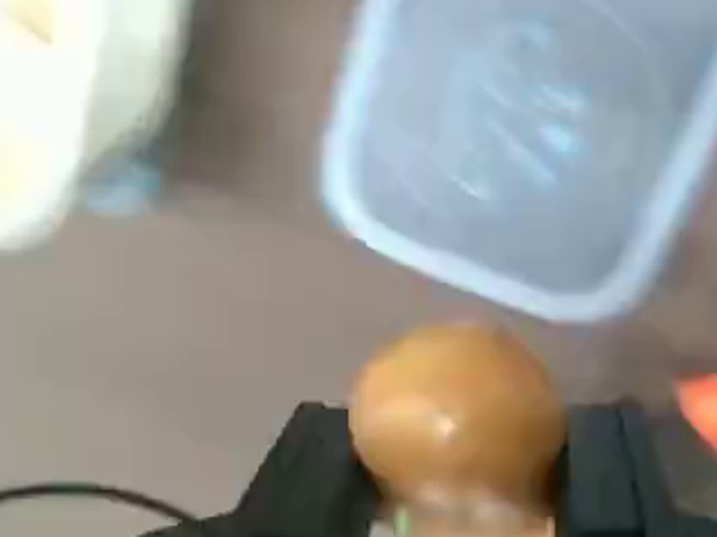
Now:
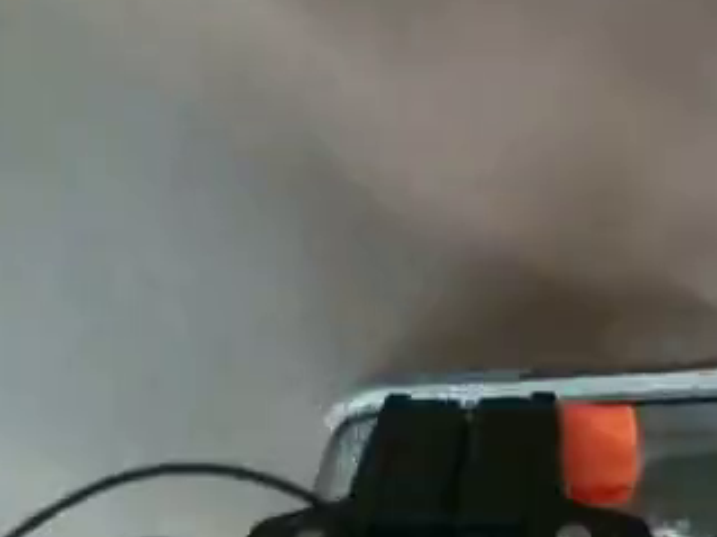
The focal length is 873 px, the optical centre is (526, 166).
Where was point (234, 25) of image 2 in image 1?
hidden
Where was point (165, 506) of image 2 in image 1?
out of view
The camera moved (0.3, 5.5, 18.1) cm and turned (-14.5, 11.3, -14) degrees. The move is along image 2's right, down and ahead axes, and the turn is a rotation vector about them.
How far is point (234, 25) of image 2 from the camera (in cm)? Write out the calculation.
Match in image 1: hidden, so can't triangulate
Depth by eye ≈ 15.6 cm
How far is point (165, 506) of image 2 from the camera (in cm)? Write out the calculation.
Match in image 1: out of view, so can't triangulate
Depth by eye ≈ 23.8 cm
